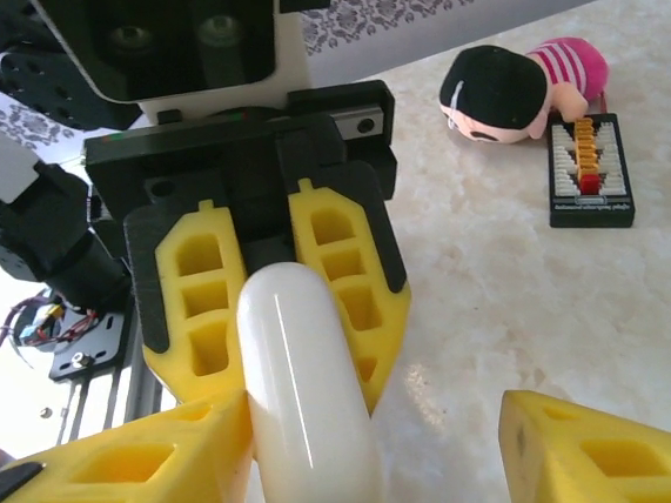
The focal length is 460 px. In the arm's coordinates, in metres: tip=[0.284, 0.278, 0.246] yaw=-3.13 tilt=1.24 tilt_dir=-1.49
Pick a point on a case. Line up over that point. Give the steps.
Case: at (306, 388)
Going straight down, the gripper lands at: (378, 414)
Error right in the picture ≈ -0.010 m
Error up in the picture ≈ -0.001 m
Picture right, in the arm's axes = (cos(yaw), sin(yaw)) = (cos(-3.13), sin(-3.13)) = (-1.000, -0.012)
Picture up, in the arm's axes = (-sin(yaw), cos(yaw)) = (0.012, -1.000)
Move = error right × picture right + error up × picture up = -0.010 × (-1.000, -0.012) + (-0.001) × (0.012, -1.000) = (0.010, 0.001) m
Goal = tip + move = (0.284, 0.278) + (0.010, 0.001) = (0.294, 0.279) m
Distance to move = √(0.010² + 0.001²) = 0.010 m
Lined up to begin with (within 0.02 m)? 0.010 < 0.02, so yes
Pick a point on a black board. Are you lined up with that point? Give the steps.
Black board: at (589, 170)
Going straight down, the gripper lands at: (378, 414)
Error right in the picture ≈ 0.155 m
Error up in the picture ≈ 0.293 m
Picture right, in the arm's axes = (cos(yaw), sin(yaw)) = (cos(-3.13), sin(-3.13)) = (-1.000, -0.012)
Picture up, in the arm's axes = (-sin(yaw), cos(yaw)) = (0.012, -1.000)
Move = error right × picture right + error up × picture up = 0.155 × (-1.000, -0.012) + 0.293 × (0.012, -1.000) = (-0.151, -0.295) m
Goal = tip + move = (0.284, 0.278) + (-0.151, -0.295) = (0.133, -0.017) m
Distance to move = √((-0.151)² + (-0.295)²) = 0.331 m
Lined up (within 0.02 m)? 0.331 ≥ 0.02, so no
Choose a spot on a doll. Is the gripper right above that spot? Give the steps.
Doll: at (516, 87)
Going straight down, the gripper lands at: (378, 414)
Error right in the picture ≈ 0.107 m
Error up in the picture ≈ 0.364 m
Picture right, in the arm's axes = (cos(yaw), sin(yaw)) = (cos(-3.13), sin(-3.13)) = (-1.000, -0.012)
Picture up, in the arm's axes = (-sin(yaw), cos(yaw)) = (0.012, -1.000)
Move = error right × picture right + error up × picture up = 0.107 × (-1.000, -0.012) + 0.364 × (0.012, -1.000) = (-0.103, -0.365) m
Goal = tip + move = (0.284, 0.278) + (-0.103, -0.365) = (0.181, -0.087) m
Distance to move = √((-0.103)² + (-0.365)²) = 0.379 m
Lined up (within 0.02 m)? 0.379 ≥ 0.02, so no
